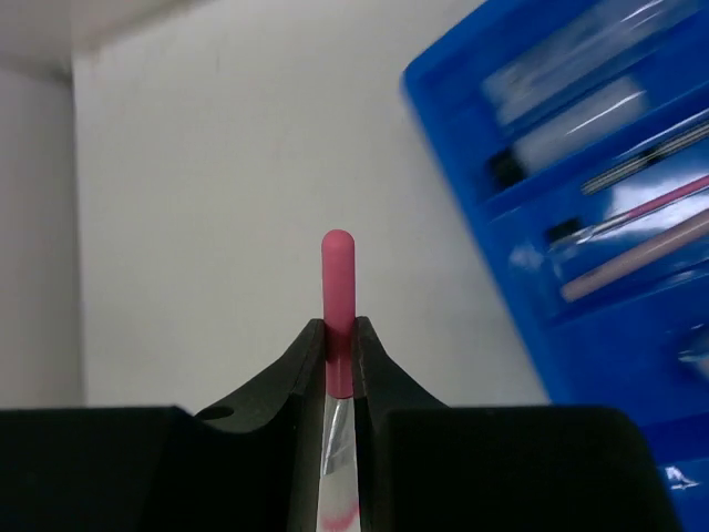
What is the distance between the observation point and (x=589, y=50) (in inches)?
9.63

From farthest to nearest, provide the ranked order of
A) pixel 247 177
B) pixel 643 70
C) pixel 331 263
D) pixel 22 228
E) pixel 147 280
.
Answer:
pixel 22 228, pixel 147 280, pixel 247 177, pixel 643 70, pixel 331 263

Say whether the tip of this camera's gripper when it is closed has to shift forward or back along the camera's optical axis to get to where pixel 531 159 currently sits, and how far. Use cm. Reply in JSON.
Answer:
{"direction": "forward", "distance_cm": 11.4}

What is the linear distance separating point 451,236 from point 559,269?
0.08 meters

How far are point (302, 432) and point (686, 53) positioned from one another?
300mm

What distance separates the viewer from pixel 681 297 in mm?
254

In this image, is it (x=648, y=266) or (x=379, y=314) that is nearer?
(x=648, y=266)

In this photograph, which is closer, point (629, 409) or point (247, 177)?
point (629, 409)

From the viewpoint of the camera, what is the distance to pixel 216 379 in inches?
19.02

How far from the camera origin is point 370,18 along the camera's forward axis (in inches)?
14.09

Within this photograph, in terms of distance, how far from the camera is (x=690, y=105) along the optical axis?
0.733 ft

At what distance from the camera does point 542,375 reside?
223 millimetres

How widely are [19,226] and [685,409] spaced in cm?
80.3

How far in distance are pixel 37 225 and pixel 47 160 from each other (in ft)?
0.34

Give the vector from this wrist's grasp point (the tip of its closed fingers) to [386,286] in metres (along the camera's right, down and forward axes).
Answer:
(0.030, -0.005, 0.215)

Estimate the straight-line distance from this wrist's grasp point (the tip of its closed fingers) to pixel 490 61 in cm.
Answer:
19.8

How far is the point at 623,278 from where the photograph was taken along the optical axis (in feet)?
0.88

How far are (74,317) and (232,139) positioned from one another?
1.528ft

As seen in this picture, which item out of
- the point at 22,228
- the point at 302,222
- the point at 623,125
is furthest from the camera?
the point at 22,228

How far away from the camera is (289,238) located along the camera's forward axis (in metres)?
0.42

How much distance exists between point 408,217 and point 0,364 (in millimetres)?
639

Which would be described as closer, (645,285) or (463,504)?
(463,504)

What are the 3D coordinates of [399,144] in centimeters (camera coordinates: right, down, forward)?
(3.4, -10.0, 35.1)

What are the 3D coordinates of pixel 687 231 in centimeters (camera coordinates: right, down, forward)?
(18.6, -2.1, 24.3)

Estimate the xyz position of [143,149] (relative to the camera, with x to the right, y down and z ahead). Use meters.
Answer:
(-0.261, -0.147, 0.531)

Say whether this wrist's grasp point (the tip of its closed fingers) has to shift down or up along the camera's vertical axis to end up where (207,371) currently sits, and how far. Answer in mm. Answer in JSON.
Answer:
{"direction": "down", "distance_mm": 96}

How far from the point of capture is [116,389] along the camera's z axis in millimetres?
594
